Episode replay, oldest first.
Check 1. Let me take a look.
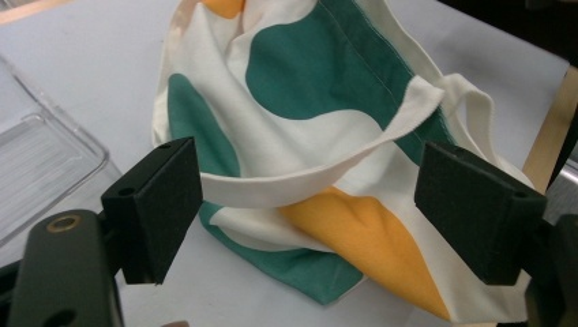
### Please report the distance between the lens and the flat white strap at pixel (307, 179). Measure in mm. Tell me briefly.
The camera is 153 millimeters from the flat white strap at pixel (307, 179).

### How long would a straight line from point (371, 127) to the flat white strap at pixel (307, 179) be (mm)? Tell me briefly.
Roughly 100 millimeters.

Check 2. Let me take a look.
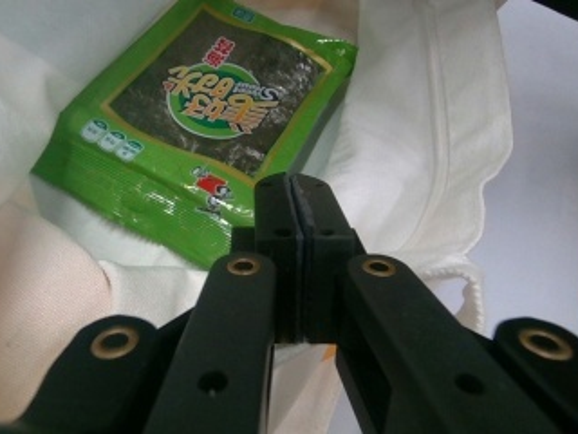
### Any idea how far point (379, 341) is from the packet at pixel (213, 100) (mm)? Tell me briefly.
That's roughly 166 millimeters.

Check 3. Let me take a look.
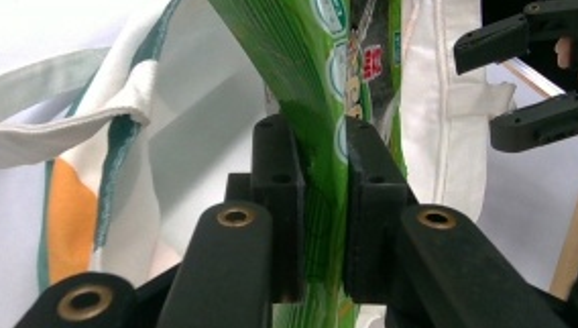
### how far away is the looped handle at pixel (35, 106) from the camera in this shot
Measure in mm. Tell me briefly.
269 millimeters from the camera.

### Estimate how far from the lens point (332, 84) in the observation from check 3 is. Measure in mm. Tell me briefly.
Point (332, 84) in the observation from check 3 sits about 85 millimeters away.

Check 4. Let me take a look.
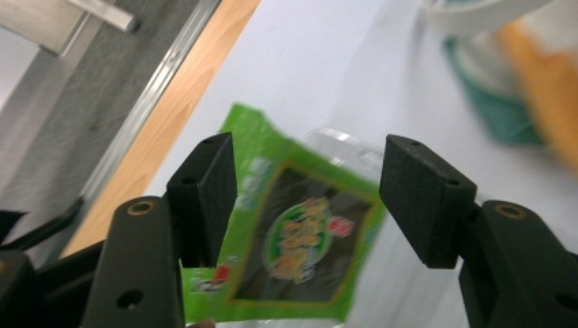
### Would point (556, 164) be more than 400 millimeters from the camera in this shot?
no

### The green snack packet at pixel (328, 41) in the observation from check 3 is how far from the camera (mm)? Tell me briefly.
I'd estimate 82 millimeters.

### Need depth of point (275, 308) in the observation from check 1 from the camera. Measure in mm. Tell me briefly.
Maybe 193 millimeters.

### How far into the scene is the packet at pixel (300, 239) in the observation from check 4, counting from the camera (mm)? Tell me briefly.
Somewhere near 176 millimeters.

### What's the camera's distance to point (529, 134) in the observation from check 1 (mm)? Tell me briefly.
Somewhere near 306 millimeters.

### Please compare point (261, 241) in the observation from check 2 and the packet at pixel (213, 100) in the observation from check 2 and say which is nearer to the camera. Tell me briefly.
Point (261, 241) in the observation from check 2 is nearer the lens.

